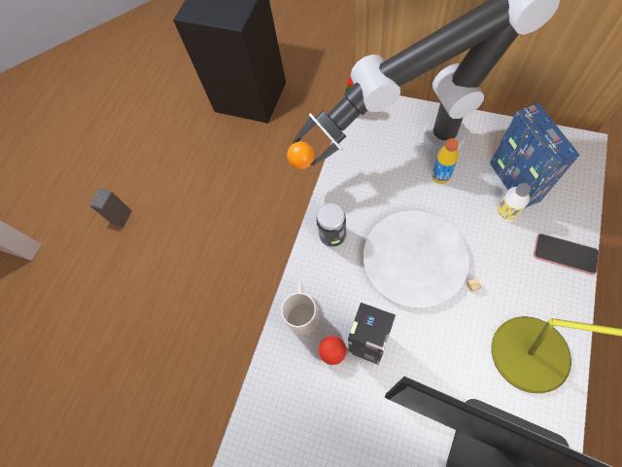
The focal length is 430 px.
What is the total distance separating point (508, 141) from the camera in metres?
1.057

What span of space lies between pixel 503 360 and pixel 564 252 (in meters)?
0.320

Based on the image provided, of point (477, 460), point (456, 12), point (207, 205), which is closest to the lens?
point (477, 460)

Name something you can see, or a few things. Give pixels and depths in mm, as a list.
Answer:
- phone [567,254]: 1051 mm
- box [370,333]: 825 mm
- bottle [445,161]: 1076 mm
- plate [416,259]: 1086 mm

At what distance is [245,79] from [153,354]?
1300 millimetres

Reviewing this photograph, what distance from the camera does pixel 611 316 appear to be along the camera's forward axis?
171.3 centimetres

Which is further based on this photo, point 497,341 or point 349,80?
point 349,80

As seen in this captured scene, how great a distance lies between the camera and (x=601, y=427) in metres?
1.562

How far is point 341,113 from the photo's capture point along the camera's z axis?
1018mm

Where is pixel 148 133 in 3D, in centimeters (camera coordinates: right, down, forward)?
(-88.1, -53.9, 231.4)

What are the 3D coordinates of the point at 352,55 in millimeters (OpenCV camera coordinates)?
(232, -997, 2402)

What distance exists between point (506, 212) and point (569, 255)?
0.180 meters

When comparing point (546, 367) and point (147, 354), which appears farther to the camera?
point (147, 354)

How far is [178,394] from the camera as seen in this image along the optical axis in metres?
1.749

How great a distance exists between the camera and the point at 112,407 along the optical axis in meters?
1.753

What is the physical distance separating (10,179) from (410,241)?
221.9 cm

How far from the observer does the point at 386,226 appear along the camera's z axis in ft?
3.670

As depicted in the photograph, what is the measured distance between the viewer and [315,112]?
226.6 cm
